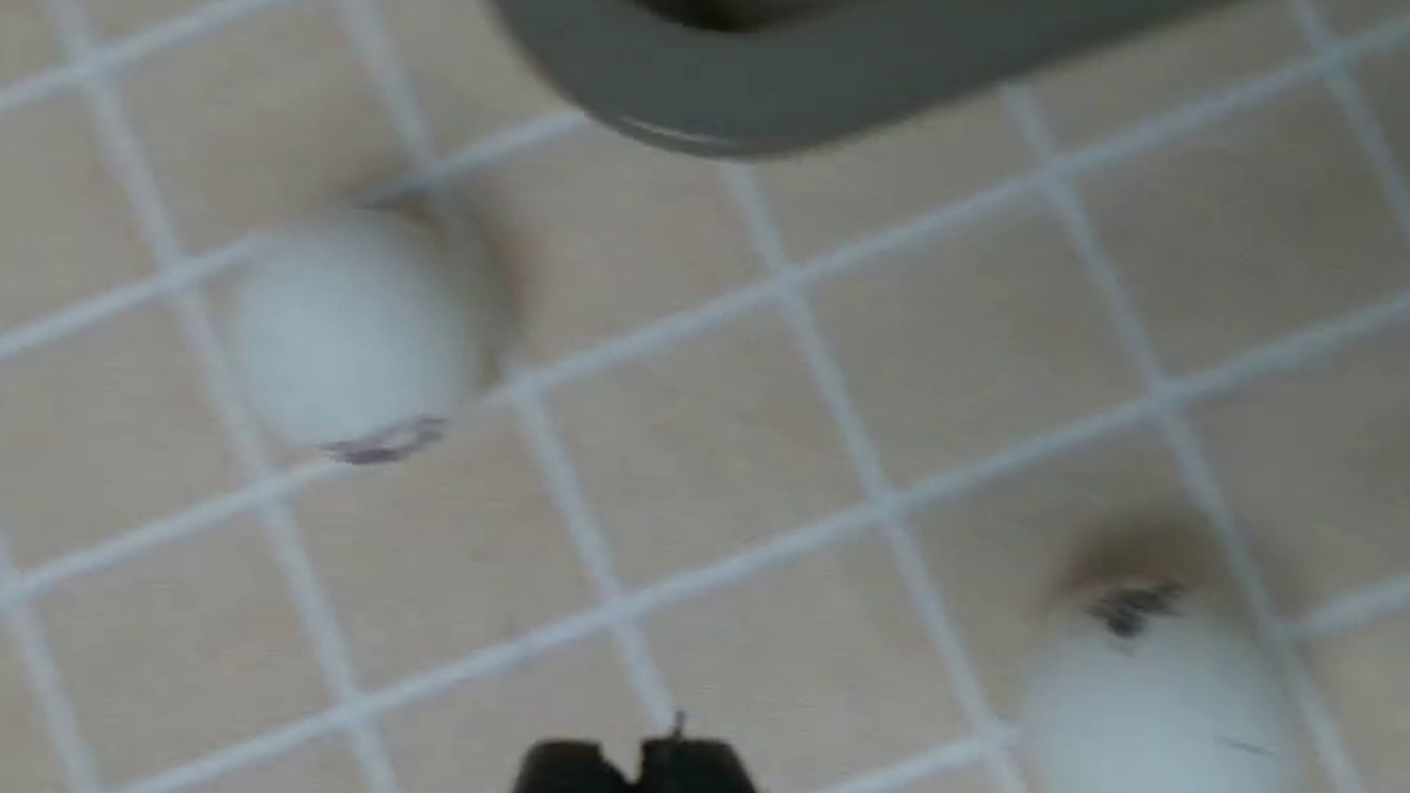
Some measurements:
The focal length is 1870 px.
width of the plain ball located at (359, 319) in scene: 0.038 m
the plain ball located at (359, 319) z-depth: 0.274 m
